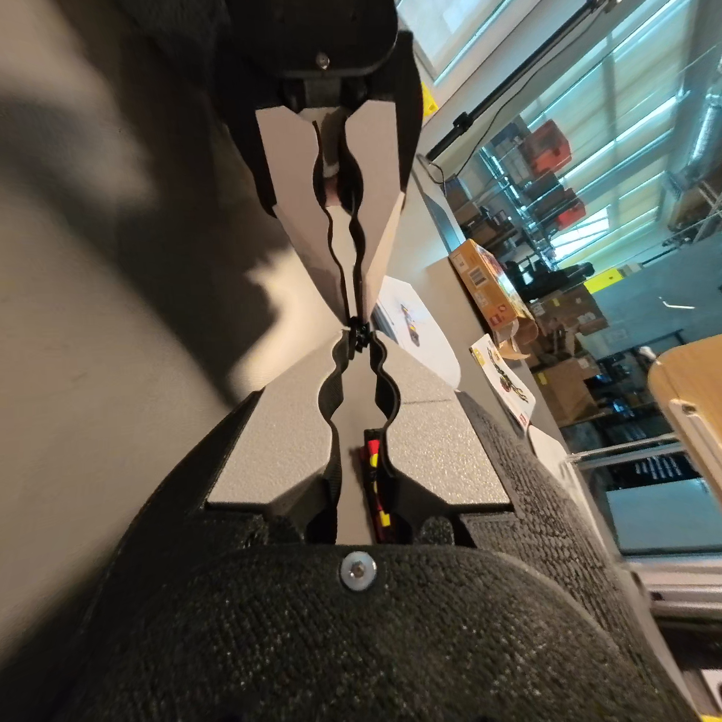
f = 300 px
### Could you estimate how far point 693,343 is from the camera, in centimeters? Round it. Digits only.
38

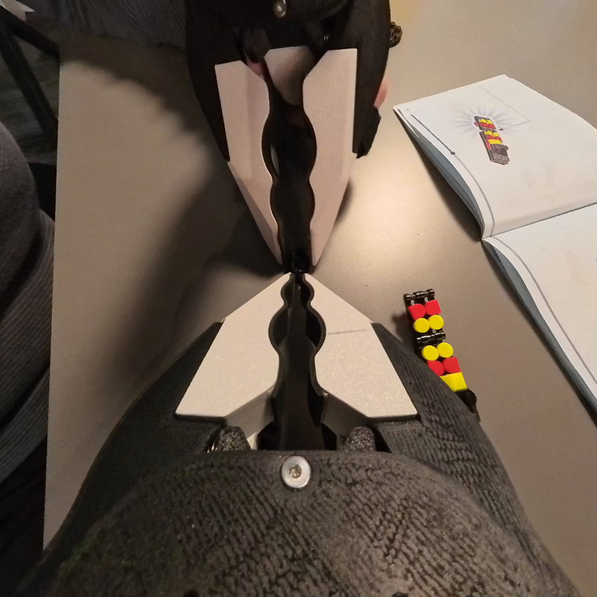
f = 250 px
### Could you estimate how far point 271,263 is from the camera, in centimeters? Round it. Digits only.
17

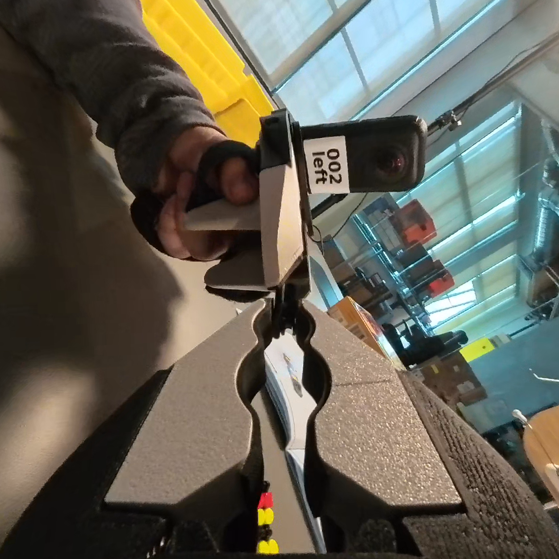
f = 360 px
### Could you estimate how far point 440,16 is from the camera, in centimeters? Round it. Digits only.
326

